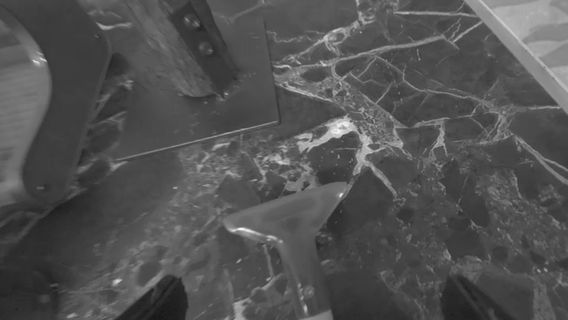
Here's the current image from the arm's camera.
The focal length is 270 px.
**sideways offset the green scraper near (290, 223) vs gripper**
1.4 cm to the left

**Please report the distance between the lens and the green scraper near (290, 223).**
15.4 cm

